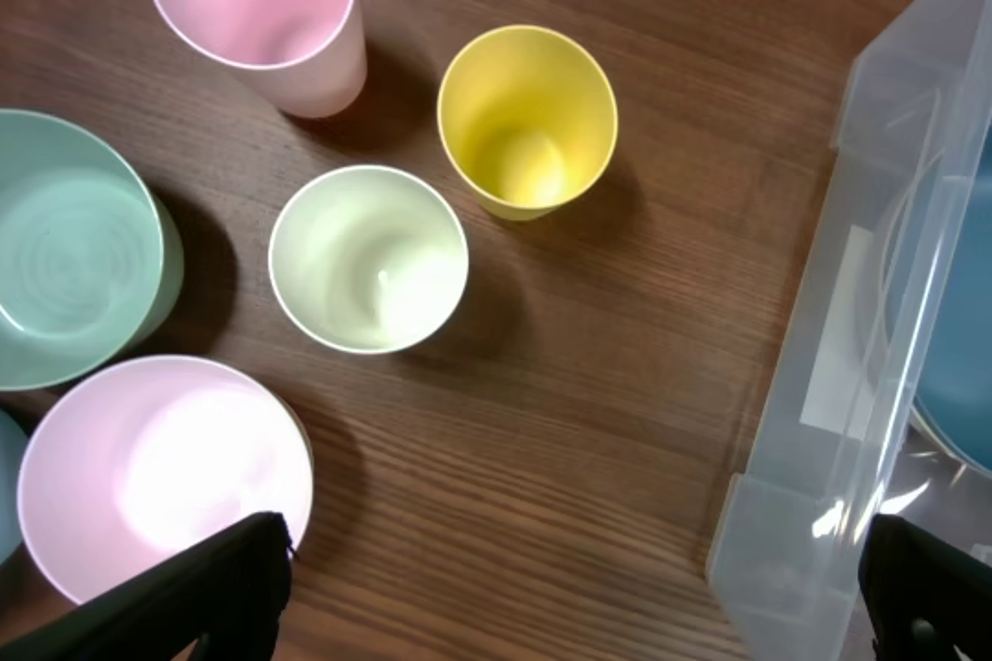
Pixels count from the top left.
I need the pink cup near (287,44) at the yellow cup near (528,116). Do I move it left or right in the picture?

right

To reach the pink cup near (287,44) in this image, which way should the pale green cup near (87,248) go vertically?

up

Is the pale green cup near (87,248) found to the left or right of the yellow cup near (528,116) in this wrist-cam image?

left

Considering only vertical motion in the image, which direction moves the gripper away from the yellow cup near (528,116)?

down

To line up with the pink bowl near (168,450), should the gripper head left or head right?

left

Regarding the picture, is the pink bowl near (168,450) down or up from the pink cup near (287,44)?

down

